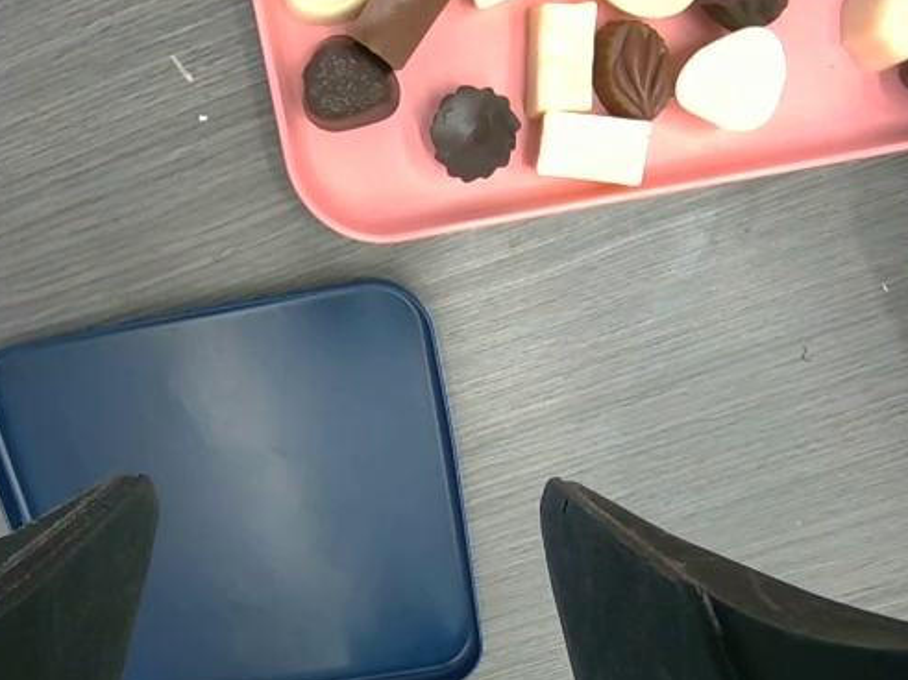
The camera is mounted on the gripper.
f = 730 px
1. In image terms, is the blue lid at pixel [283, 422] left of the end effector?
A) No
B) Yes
B)
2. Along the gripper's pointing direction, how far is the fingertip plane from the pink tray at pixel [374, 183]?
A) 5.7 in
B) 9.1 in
A)
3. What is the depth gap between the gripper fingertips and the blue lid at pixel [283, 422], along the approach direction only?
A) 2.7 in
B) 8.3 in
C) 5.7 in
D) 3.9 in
D)
